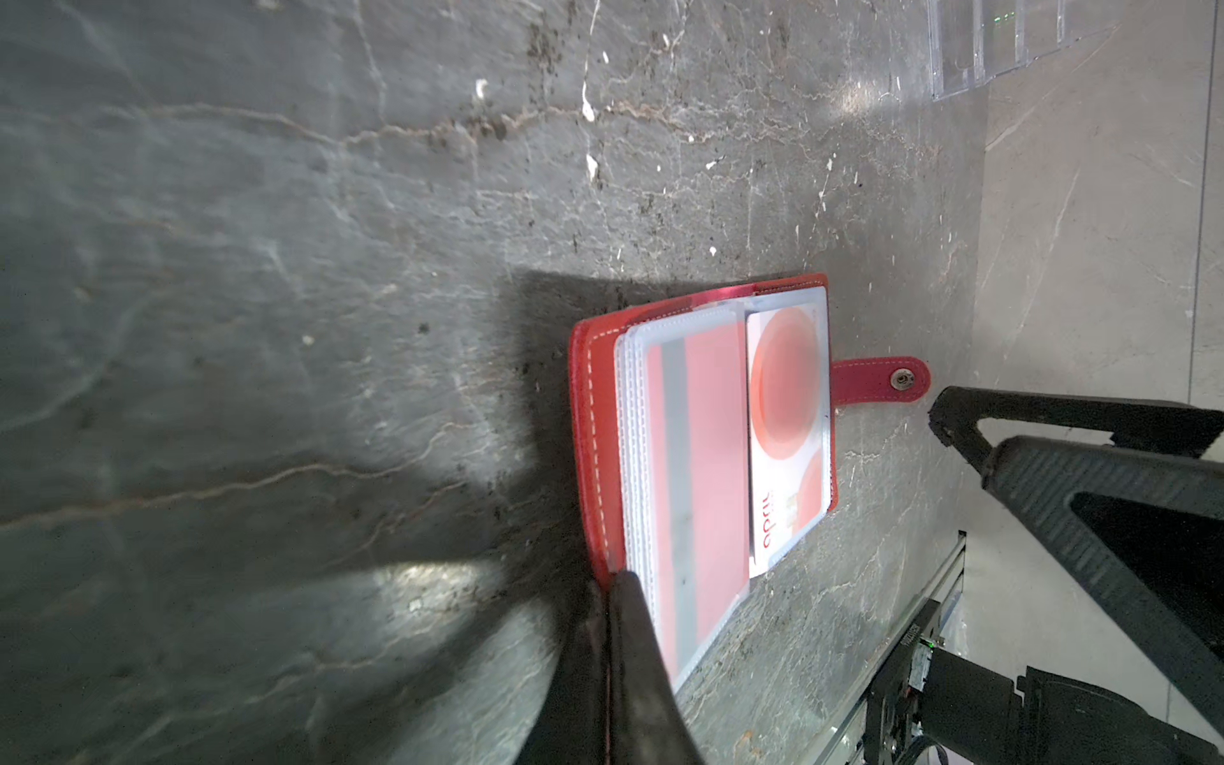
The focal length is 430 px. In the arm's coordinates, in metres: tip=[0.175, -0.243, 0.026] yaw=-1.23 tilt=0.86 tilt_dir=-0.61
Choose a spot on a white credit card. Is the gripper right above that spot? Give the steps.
White credit card: at (788, 410)
Going straight down, the gripper lands at: (560, 581)
Error right in the picture ≈ 0.088 m
Error up in the picture ≈ 0.035 m
Picture right, in the arm's axes = (cos(yaw), sin(yaw)) = (cos(-1.23), sin(-1.23)) = (0.334, -0.942)
Picture up, in the arm's axes = (-sin(yaw), cos(yaw)) = (0.942, 0.334)
Move = error right × picture right + error up × picture up = 0.088 × (0.334, -0.942) + 0.035 × (0.942, 0.334) = (0.062, -0.071) m
New position = tip + move = (0.175, -0.243) + (0.062, -0.071) = (0.237, -0.314) m
Distance to move = √(0.062² + (-0.071)²) = 0.094 m
Lined up (within 0.02 m)? 0.094 ≥ 0.02, so no
